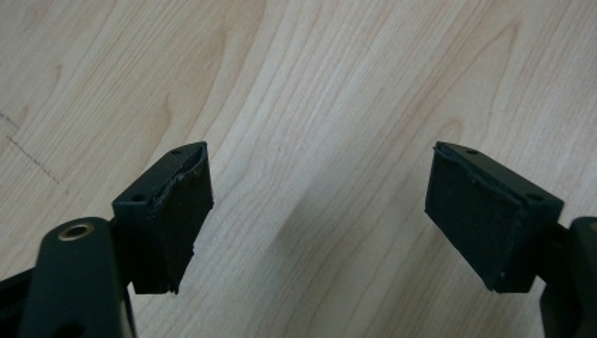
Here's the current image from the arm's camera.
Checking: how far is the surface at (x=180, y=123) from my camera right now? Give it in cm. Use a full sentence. Relative to the camera, the surface at (x=180, y=123) sits at a depth of 15.4 centimetres.
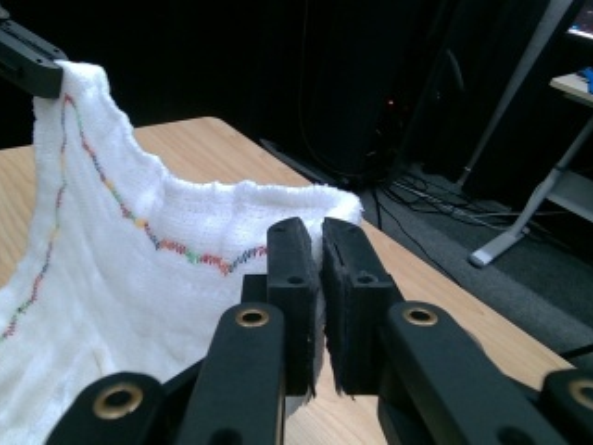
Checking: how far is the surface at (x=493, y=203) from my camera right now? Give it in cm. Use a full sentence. Relative to the camera, the surface at (x=493, y=203) sits at a depth of 210.3 centimetres.
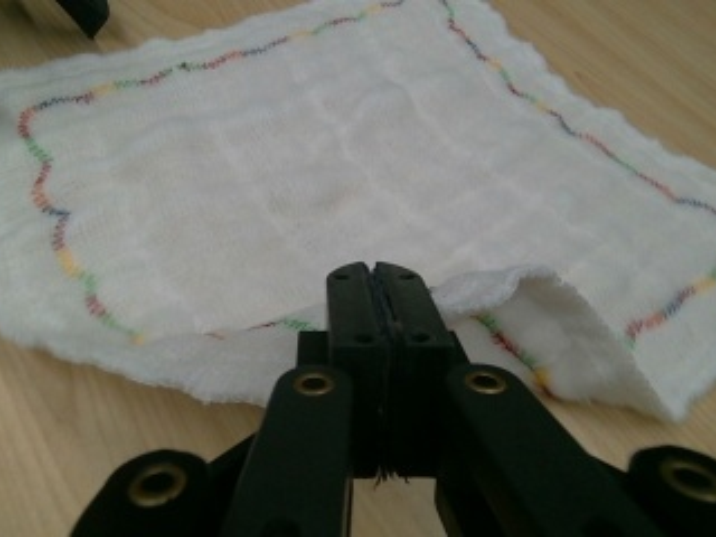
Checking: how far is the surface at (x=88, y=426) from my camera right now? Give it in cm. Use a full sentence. Relative to the camera, the surface at (x=88, y=426) sits at a depth of 14.2 centimetres.
